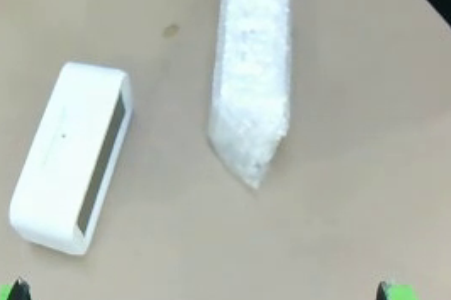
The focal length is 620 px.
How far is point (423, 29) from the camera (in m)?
0.557
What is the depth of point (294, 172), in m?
0.494
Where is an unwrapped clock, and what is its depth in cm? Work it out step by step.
Position in the image: (70, 153)
Opposite edges: (43, 247), (100, 66)
Apparent span = sqrt((100 - 43)^2 + (247 - 66)^2) = 190 px
Physical span: about 13.8 cm
Depth = focal length * physical span / apparent span = 620 * 13.8 / 190 = 45.0 cm
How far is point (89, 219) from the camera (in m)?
0.444
